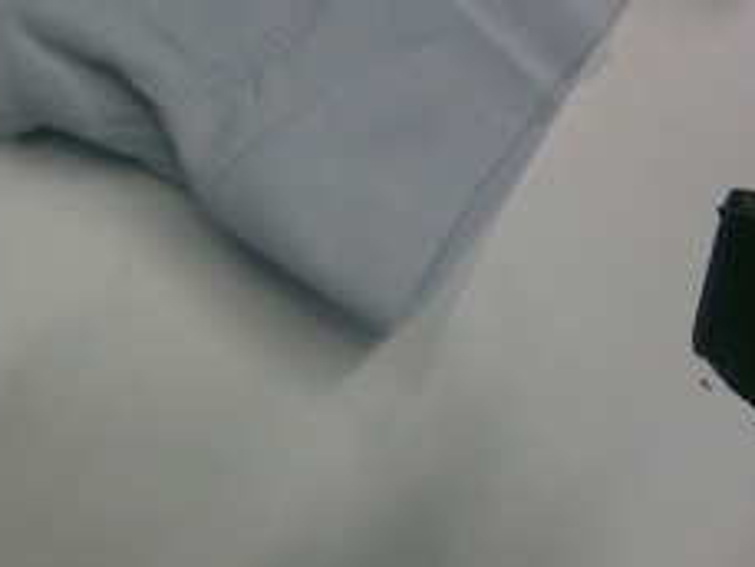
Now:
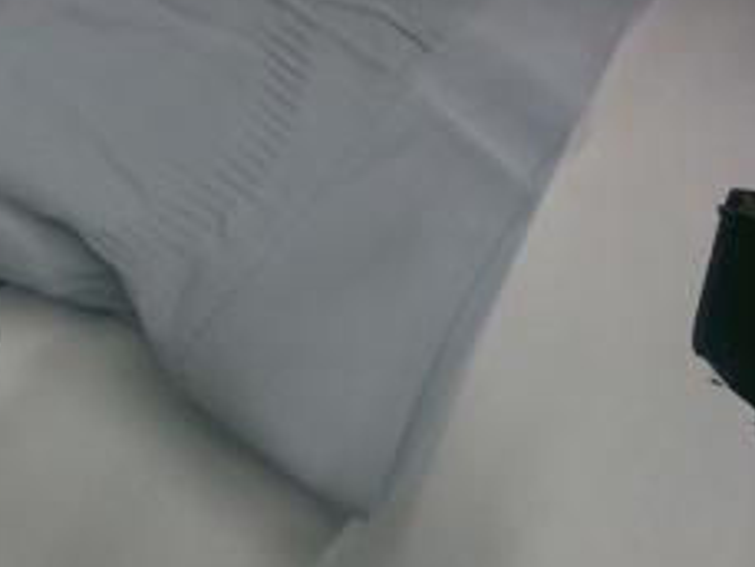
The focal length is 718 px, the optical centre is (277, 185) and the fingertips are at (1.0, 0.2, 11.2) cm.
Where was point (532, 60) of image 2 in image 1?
out of view
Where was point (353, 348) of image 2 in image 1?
[378, 198]
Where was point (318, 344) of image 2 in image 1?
[345, 188]
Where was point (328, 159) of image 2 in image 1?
[359, 42]
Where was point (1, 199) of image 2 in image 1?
[48, 44]
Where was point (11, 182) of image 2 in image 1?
[59, 27]
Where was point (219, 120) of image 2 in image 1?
[256, 0]
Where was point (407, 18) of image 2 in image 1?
out of view
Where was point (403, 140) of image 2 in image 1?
[431, 34]
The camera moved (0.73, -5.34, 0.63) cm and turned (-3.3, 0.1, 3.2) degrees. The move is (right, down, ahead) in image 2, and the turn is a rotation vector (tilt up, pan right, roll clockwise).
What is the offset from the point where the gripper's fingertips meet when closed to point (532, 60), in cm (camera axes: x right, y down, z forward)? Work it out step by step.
In image 1: out of view, so can't triangulate
Depth ≈ 27.4 cm
Right of the camera = (x - centre x) * depth / focal length = (532 - 277) * 27.4 / 718 = 9.7 cm
Down from the camera = (y - centre y) * depth / focal length = (60 - 185) * 27.4 / 718 = -4.8 cm
From the fingertips = (right, down, depth) - fingertips = (9.7, -4.8, 27.4) - (1.0, 0.2, 11.2) = (8.7, -5.0, 16.2) cm
Would the fingertips close on that exact spot? no
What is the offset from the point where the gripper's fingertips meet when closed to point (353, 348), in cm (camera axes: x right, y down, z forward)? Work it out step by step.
In image 1: (378, 198)
Lens distortion: small
Corrected for the turn = (378, 198) rotated by (3.3, -0.1, -3.2) degrees = (376, 151)
Shift in y = 151 - 348 = -197 px
Pixels from centre = 151 - 185 = -34 px
Depth = (focal length * move down - pixels from centre * move ahead) / shift = (718 * (-5.34) - (-34) * 0.63) / (-197) = (-3834.12 - (-21.42)) / (-197) = -3812.7 / (-197) = 19.4 cm
Right of the camera = (x - centre x) * depth / focal length = (353 - 277) * 19.4 / 718 = 2.1 cm
Down from the camera = (y - centre y) * depth / focal length = (348 - 185) * 19.4 / 718 = 4.4 cm
From the fingertips = (right, down, depth) - fingertips = (2.1, 4.4, 19.4) - (1.0, 0.2, 11.2) = (1.1, 4.2, 8.2) cm
Would the fingertips close on that exact spot? no
